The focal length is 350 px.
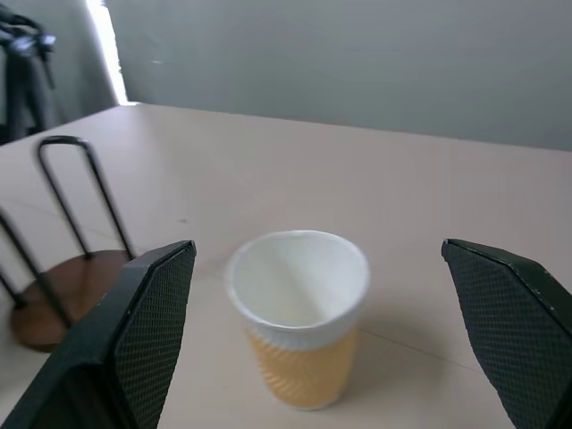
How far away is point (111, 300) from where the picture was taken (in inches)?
2.62

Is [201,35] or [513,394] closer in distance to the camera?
[513,394]

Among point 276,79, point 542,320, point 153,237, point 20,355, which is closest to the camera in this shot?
point 542,320

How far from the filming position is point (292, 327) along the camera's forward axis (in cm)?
15.9

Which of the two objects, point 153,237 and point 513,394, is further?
point 153,237

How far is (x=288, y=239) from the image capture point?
21.5 centimetres

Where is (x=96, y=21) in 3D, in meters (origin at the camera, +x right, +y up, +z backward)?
(-0.532, 0.555, -1.002)

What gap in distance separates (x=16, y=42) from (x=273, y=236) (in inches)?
41.06

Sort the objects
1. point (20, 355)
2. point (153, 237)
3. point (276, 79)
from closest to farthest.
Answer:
point (20, 355) → point (153, 237) → point (276, 79)

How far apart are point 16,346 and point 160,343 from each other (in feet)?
0.849

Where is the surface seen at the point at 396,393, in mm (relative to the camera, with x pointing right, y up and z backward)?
(68, -106, -207)

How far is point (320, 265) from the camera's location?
0.693 ft

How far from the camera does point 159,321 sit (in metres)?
0.074

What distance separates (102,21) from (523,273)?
1218 millimetres

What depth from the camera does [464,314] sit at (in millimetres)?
93

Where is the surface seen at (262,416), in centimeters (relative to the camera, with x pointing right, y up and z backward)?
(-1.1, -11.8, -20.5)

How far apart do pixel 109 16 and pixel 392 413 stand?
1.164 meters

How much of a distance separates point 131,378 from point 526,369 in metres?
0.074

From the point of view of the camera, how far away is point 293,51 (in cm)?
81.2

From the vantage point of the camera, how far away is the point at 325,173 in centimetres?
44.8

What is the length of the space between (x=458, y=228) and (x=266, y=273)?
0.213m

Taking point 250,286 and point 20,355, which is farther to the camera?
point 20,355

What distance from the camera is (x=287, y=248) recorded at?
0.215 meters
